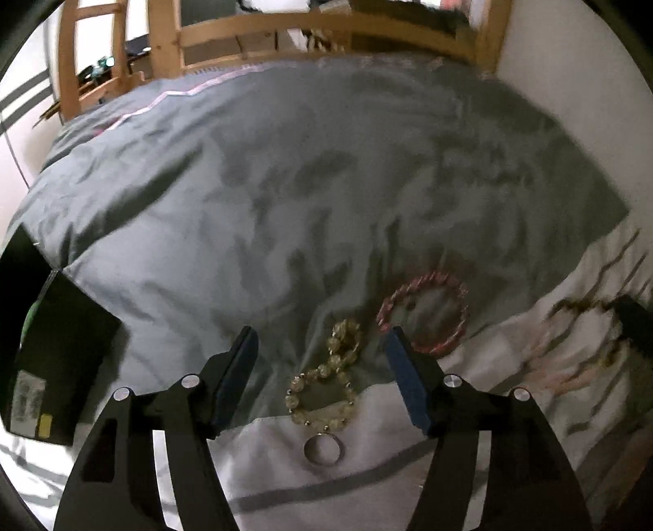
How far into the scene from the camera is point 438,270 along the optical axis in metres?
0.170

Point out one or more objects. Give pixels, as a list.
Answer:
- white wall (580, 82)
- black jewelry box (45, 355)
- pink bead bracelet (425, 315)
- silver ring (325, 449)
- yellow bead bracelet (327, 388)

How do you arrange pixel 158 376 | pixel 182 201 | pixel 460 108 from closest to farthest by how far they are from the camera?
pixel 158 376
pixel 182 201
pixel 460 108

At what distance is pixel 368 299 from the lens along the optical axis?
15.7 centimetres

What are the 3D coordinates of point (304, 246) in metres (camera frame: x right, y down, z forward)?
(-0.013, -0.017, 0.171)

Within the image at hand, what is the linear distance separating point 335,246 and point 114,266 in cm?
17.3

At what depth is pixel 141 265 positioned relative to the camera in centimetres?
14.5

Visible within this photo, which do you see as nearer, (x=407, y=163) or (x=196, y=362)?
(x=196, y=362)

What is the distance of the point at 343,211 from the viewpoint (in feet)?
0.639

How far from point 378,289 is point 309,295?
0.150ft

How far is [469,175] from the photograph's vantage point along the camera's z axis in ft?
0.796

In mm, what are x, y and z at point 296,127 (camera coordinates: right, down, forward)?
(-31, -161, 249)

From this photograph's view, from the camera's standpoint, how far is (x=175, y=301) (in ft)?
0.439

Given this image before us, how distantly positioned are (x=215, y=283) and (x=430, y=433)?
136 mm

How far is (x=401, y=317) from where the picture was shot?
15.4 cm

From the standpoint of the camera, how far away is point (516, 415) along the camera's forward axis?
5.3 cm

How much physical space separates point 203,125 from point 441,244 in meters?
0.281

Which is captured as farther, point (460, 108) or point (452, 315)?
point (460, 108)
